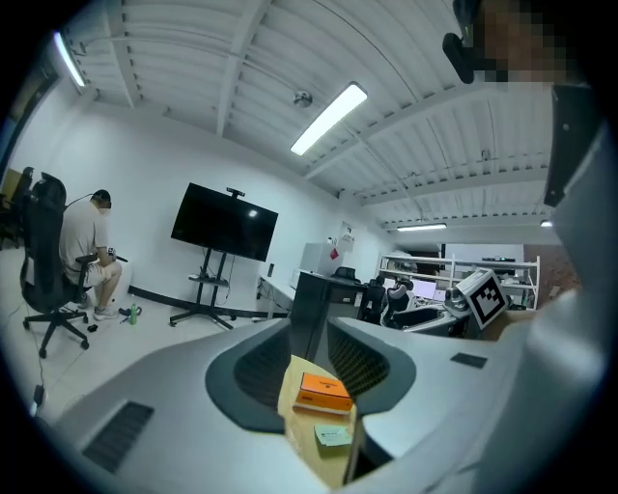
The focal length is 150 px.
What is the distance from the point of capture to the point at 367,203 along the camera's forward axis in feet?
19.71

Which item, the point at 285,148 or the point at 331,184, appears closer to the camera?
the point at 285,148

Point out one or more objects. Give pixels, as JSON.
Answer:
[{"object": "orange box", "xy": [324, 392]}, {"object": "green packet", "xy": [333, 435]}]

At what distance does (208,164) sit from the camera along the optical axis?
10.586 feet

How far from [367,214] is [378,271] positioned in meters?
2.92

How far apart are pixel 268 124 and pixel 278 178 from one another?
5.490ft

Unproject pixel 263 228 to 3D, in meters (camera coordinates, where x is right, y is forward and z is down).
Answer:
(-1.147, 3.156, -0.424)

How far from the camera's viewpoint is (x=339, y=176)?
16.260 ft

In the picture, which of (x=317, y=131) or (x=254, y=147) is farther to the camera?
(x=254, y=147)

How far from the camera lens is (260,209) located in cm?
314.9

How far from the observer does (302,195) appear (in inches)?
193.57

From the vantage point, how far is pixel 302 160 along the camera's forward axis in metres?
4.48

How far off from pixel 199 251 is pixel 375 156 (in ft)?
16.53

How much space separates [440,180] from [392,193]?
1840 mm

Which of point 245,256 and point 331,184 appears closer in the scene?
point 245,256

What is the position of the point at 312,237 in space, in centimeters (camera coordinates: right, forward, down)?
(-5.8, 500.3, -31.7)

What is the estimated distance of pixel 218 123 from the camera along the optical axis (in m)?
2.87

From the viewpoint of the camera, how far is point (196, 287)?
2.89 metres
